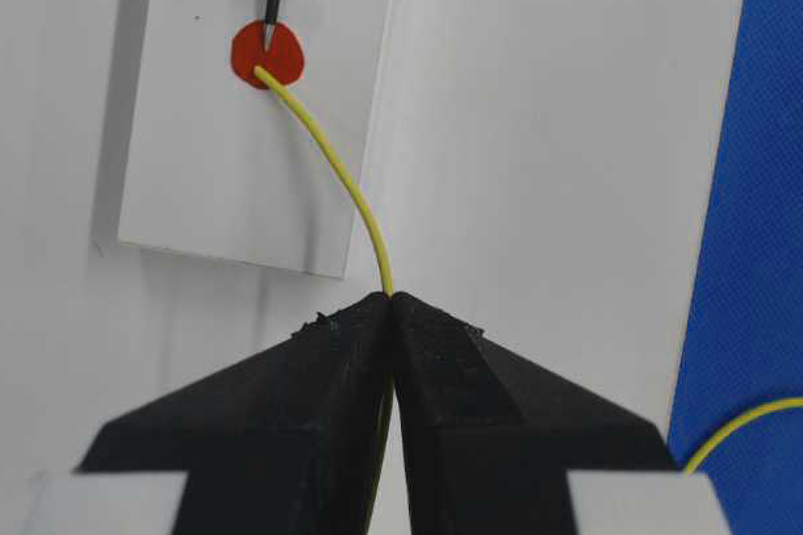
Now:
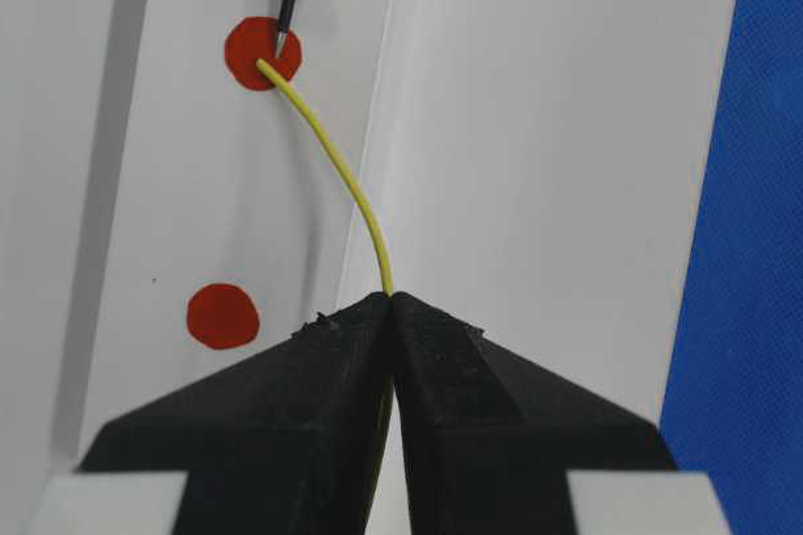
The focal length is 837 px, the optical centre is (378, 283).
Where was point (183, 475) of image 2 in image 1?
on the gripper
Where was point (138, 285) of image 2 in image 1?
[181, 26]
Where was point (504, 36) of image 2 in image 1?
out of view
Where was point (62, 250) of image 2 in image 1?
[103, 12]
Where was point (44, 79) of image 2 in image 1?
out of view
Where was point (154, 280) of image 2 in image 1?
[197, 21]
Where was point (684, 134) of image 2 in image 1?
out of view
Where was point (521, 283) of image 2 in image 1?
[564, 44]
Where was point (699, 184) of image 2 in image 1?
out of view
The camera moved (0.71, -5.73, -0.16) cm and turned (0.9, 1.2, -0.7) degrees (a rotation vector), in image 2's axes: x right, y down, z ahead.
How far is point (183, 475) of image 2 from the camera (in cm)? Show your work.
Same point in image 1: it moves with the camera, so can't triangulate
Estimated depth ≈ 7.0 cm
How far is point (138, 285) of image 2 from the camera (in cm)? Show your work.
Same point in image 1: (181, 26)
Lens distortion: small
Without the rotation = (181, 26) rotated by (-0.9, -1.2, 0.7) degrees = (166, 37)
Shift in y = 37 - 285 = -248 px
Pixels from centre = 37 - 283 = -246 px
Depth = (focal length * move down - pixels from centre * move ahead) / shift = (837 * (-5.73) - (-246) * (-0.16)) / (-248) = (-4796.01 - 39.36) / (-248) = -4835.37 / (-248) = 19.5 cm
